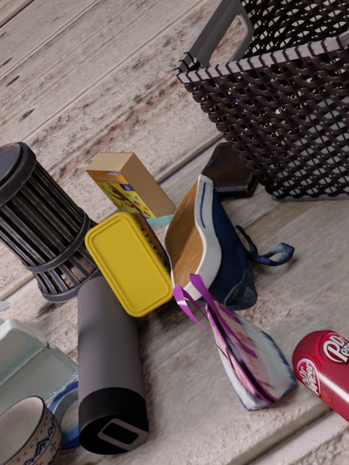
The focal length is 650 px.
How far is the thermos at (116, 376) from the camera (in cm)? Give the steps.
Edge pixels: (103, 276), (104, 454)
Physical size parallel to the image plane ≈ 23.1 cm
Apparent size = √((104 − 103)² + (454 − 276)²) = 178 px
Distance = focal length × physical size / apparent size = 650 × 23.1 / 178 = 84.4 cm
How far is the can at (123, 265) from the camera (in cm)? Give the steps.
Edge pixels: (107, 218), (161, 305)
Physical size parallel to the image plane ≈ 14.0 cm
Apparent size = √((161 − 107)² + (305 − 218)²) = 102 px
Distance = focal length × physical size / apparent size = 650 × 14.0 / 102 = 89.2 cm
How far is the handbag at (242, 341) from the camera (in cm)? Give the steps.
Edge pixels: (192, 273), (275, 402)
Physical size parallel to the image plane ≈ 16.4 cm
Apparent size = √((275 − 192)² + (402 − 273)²) = 153 px
Distance = focal length × physical size / apparent size = 650 × 16.4 / 153 = 69.7 cm
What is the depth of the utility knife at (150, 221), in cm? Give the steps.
Edge pixels: (109, 216), (172, 218)
Physical size parallel to the image plane ≈ 9.4 cm
Apparent size = √((172 − 109)² + (218 − 216)²) = 63 px
Distance = focal length × physical size / apparent size = 650 × 9.4 / 63 = 97.0 cm
